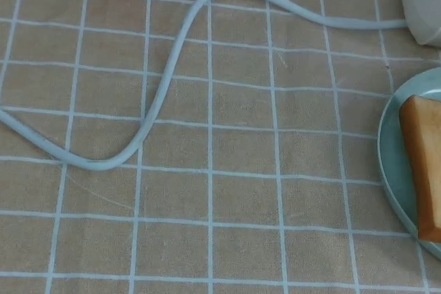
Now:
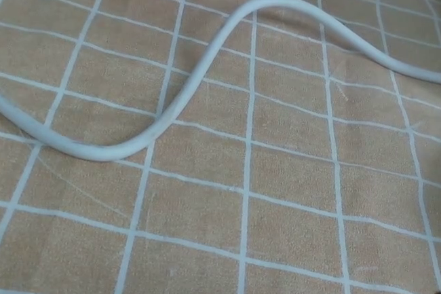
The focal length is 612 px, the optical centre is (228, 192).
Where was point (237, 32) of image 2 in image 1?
[195, 20]
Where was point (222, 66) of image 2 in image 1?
[186, 59]
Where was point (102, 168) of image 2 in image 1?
[109, 173]
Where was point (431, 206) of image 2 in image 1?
[347, 153]
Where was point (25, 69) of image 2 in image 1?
[42, 101]
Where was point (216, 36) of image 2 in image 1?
[179, 31]
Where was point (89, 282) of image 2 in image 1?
[114, 259]
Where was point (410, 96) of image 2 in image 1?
[338, 51]
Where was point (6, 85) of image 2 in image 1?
[33, 118]
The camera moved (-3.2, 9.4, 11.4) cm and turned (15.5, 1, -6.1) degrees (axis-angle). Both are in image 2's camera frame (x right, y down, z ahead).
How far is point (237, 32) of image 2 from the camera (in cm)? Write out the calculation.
Match in image 1: (195, 20)
Lens distortion: small
Corrected for the turn = (195, 20) rotated by (-15.5, -1, 6.1) degrees = (195, 187)
Parallax in y = 187 − 32 = 155 px
Pixels from centre = 187 − 192 = -5 px
Depth = (focal length × move down − pixels from centre × move ahead) ÷ parallax = (612 × 9.4 − (-5) × 11.4) ÷ 155 = (5752.8 − (-57)) ÷ 155 = 5809.8 ÷ 155 = 37.5 cm
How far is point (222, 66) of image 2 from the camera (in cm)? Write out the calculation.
Match in image 1: (186, 59)
Lens distortion: small
Corrected for the turn = (186, 59) rotated by (-15.5, -1, 6.1) degrees = (182, 222)
Parallax in y = 222 − 66 = 156 px
Pixels from centre = 222 − 192 = 30 px
Depth = (focal length × move down − pixels from centre × move ahead) ÷ parallax = (612 × 9.4 − 30 × 11.4) ÷ 156 = (5752.8 − 342) ÷ 156 = 5410.8 ÷ 156 = 34.7 cm
